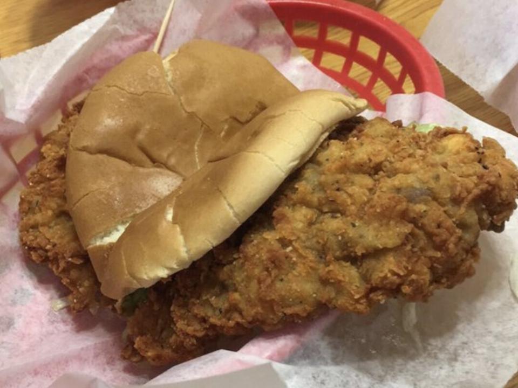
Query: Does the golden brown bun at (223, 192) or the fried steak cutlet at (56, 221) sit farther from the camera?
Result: The fried steak cutlet
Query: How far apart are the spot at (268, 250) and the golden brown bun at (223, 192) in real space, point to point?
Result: 2.6 centimeters
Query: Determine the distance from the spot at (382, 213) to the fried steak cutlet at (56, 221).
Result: 14.2 centimeters
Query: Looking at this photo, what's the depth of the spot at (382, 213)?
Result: 32.3 centimeters
